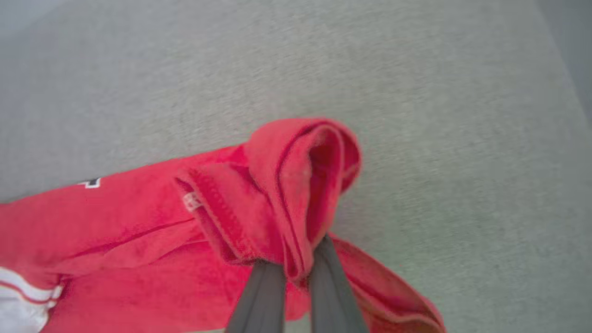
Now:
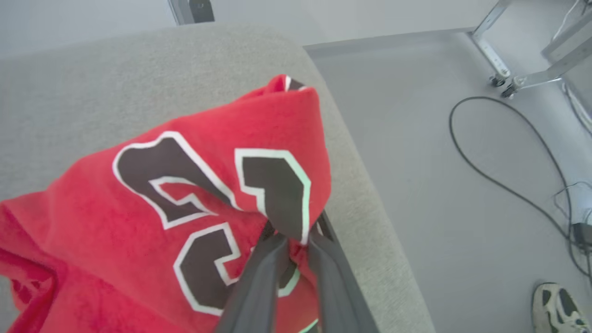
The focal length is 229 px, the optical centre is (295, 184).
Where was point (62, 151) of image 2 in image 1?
[192, 39]
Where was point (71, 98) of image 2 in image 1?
out of view
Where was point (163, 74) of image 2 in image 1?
out of view
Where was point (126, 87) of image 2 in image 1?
out of view
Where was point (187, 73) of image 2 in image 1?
out of view
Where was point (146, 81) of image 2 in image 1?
out of view
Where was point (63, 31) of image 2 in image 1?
out of view
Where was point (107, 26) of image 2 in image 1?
out of view
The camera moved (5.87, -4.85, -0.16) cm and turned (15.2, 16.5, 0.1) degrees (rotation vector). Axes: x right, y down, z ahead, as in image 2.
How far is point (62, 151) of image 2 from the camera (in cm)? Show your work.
Match in image 1: (192, 39)
Lens distortion: too large to triangulate
Depth ≈ 20.2 cm
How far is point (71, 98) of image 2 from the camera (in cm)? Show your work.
Match in image 1: out of view, so can't triangulate
Depth ≈ 23.2 cm
